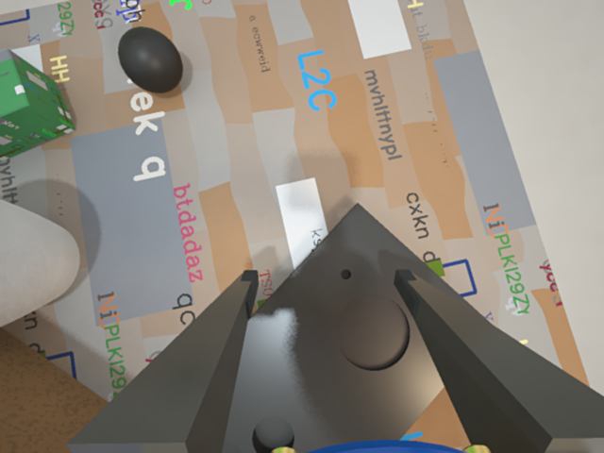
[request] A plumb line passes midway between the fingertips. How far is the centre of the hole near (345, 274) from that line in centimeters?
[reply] 1.7
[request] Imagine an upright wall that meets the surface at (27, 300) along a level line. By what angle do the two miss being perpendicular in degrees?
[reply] 78
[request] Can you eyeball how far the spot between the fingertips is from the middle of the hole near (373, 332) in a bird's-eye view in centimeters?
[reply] 5.2
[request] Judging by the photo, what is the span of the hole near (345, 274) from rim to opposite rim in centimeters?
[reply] 0.7
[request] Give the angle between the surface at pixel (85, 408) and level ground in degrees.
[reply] 90
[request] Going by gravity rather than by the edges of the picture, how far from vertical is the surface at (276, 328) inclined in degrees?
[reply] 90
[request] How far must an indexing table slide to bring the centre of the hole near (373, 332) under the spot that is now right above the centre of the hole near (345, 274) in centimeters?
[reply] 4.2
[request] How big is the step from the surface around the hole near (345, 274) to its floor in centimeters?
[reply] 0.6
